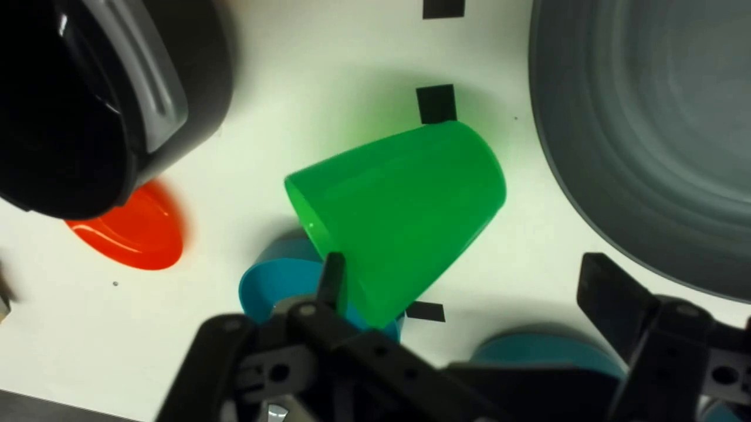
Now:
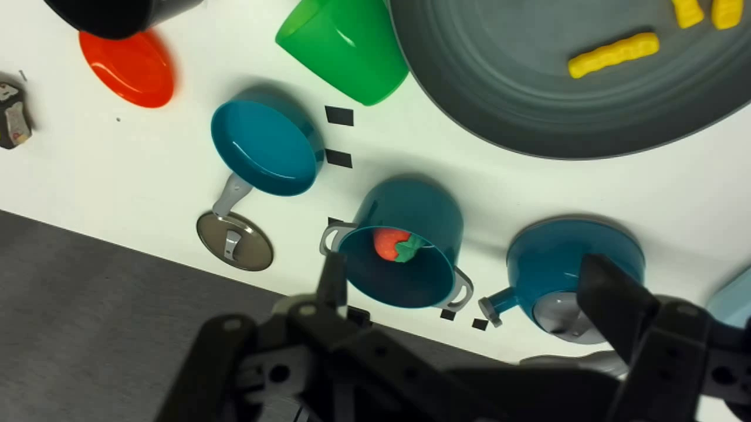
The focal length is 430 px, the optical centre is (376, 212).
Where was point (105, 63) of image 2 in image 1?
[92, 222]
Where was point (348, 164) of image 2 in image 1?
[439, 317]
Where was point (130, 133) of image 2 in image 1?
[132, 299]
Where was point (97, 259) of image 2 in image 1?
hidden
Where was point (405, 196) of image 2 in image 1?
hidden
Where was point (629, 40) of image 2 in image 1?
out of view
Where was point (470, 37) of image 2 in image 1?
[658, 128]
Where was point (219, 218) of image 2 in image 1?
hidden
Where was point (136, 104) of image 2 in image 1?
[135, 267]
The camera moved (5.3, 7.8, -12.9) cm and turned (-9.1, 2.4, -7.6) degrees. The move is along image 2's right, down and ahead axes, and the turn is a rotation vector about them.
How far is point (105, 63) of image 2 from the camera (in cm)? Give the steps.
Same point in image 1: (92, 222)
Lens distortion: small
Corrected for the turn = (92, 222) rotated by (9.1, -2.4, 7.6) degrees = (66, 112)
Shift in y = 112 − 63 = 49 px
Pixels from centre = 112 − 212 = -100 px
Depth = (focal length × move down − pixels from centre × move ahead) ÷ shift = (430 × 7.8 − (-100) × (-12.9)) ÷ 49 = (3354 − 1290) ÷ 49 = 2064 ÷ 49 = 42.1 cm
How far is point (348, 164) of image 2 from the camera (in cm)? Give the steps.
Same point in image 1: (439, 317)
Lens distortion: small
Corrected for the turn = (439, 317) rotated by (9.1, -2.4, 7.6) degrees = (410, 253)
Shift in y = 253 − 164 = 89 px
Pixels from centre = 253 − 212 = 41 px
Depth = (focal length × move down − pixels from centre × move ahead) ÷ shift = (430 × 7.8 − 41 × (-12.9)) ÷ 89 = (3354 − (-528.9)) ÷ 89 = 3882.9 ÷ 89 = 43.6 cm
